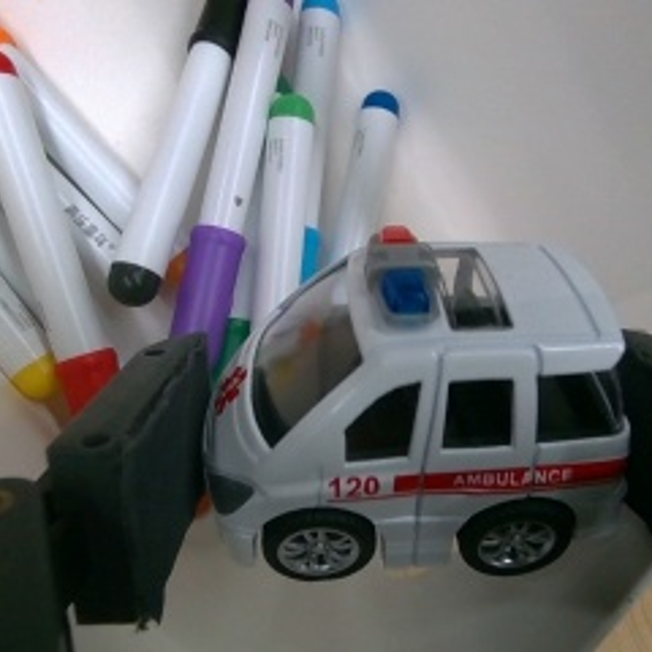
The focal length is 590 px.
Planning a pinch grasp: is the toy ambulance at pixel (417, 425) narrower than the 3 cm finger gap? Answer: nope
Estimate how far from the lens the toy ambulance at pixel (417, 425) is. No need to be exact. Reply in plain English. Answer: The distance between the lens and the toy ambulance at pixel (417, 425) is 8 cm.
